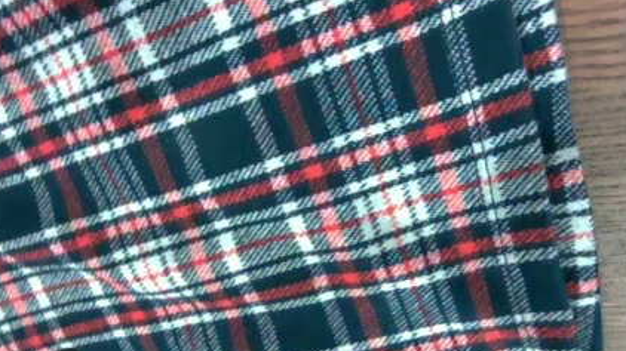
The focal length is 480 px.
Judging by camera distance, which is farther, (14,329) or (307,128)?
(14,329)

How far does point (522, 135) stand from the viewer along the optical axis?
0.13 meters

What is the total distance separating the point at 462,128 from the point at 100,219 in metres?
0.13

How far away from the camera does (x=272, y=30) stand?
141mm

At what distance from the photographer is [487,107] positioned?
0.14 metres

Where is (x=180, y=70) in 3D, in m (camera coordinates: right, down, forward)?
(-0.041, -0.032, 0.151)

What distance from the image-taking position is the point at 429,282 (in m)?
0.16

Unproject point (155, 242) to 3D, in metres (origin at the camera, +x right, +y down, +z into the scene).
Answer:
(-0.056, 0.024, 0.173)

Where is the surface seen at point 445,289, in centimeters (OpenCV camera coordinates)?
(4.4, 3.8, 15.6)

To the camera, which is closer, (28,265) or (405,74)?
(405,74)

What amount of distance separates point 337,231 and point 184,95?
0.07m

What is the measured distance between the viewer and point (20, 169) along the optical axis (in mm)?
175

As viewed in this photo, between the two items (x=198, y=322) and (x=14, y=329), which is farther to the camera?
(x=14, y=329)

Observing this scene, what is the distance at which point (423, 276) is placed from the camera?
0.512ft

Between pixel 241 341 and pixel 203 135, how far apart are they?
80mm

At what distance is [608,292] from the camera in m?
0.15

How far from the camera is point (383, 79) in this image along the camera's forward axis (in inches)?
5.47

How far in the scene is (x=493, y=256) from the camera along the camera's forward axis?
15.0 cm

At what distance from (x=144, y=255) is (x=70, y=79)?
65mm

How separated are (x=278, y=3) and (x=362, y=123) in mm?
42

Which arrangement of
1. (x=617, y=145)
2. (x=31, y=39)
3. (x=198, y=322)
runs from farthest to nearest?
(x=198, y=322) > (x=31, y=39) > (x=617, y=145)

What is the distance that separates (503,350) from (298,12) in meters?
0.13

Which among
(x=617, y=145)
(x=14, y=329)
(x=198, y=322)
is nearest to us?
(x=617, y=145)
